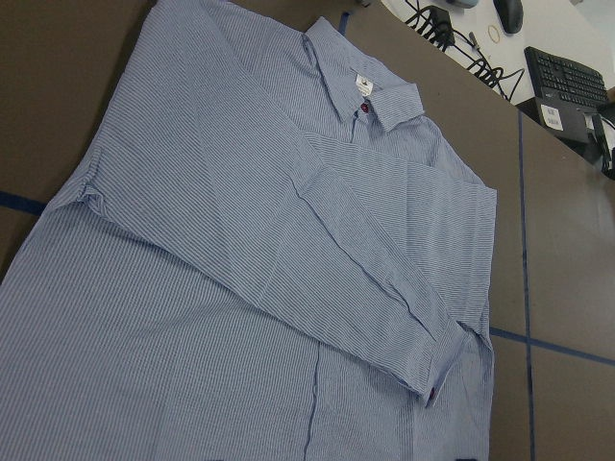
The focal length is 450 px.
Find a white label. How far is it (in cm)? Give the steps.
Location: (550, 112)
Edges: (549, 107), (555, 129)
Span in pixels = sqrt((555 - 549)^2 + (129 - 107)^2) = 23 px
Physical span: about 5.0 cm
Distance from the camera = focal length * physical span / span in pixels = 450 * 5.0 / 23 = 97.8 cm
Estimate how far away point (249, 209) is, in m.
0.415
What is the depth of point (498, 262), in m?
0.654
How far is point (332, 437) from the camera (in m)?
0.423
